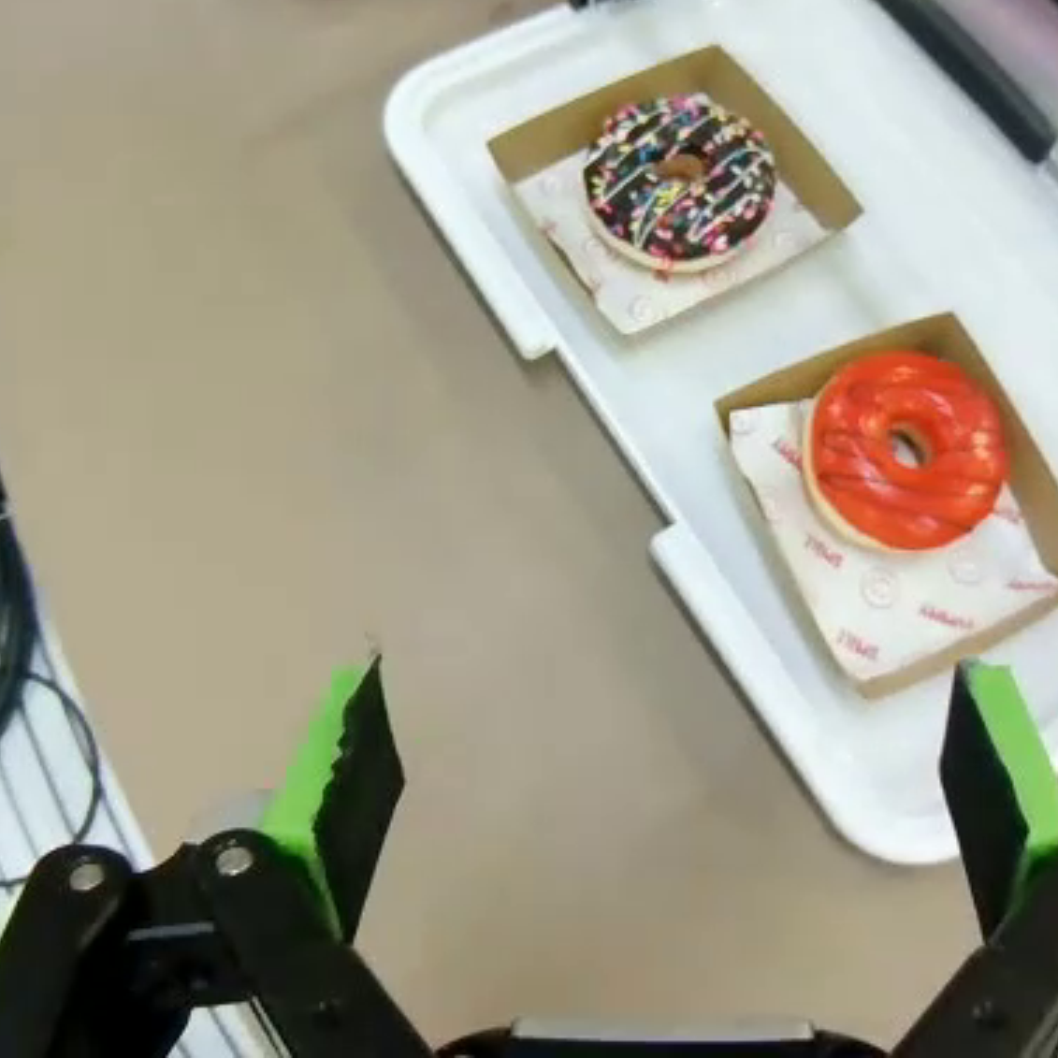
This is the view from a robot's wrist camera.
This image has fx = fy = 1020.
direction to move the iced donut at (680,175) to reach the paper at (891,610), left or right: right
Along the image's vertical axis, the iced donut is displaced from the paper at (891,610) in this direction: up.
